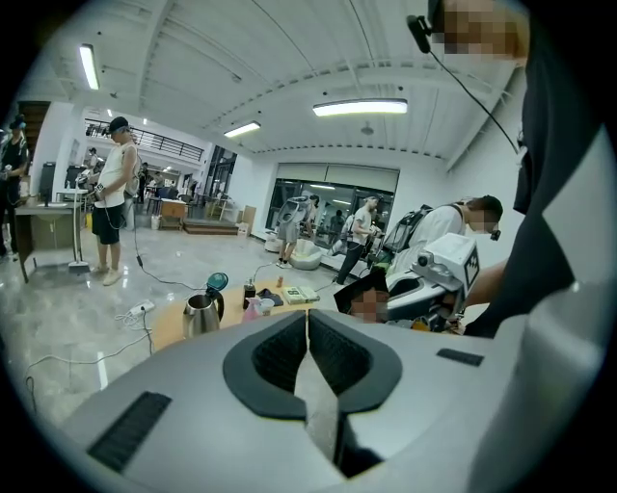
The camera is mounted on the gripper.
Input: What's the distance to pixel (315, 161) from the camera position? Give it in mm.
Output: Approximately 3441 millimetres.
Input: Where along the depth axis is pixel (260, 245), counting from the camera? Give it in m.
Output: Approximately 3.845 metres.
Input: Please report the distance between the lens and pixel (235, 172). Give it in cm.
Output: Approximately 488.2 centimetres.
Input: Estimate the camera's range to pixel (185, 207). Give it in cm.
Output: Approximately 293.9 centimetres.
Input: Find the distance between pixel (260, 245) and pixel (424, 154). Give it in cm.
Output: Approximately 439.9 centimetres.
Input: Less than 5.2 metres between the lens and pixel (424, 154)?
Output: Yes.
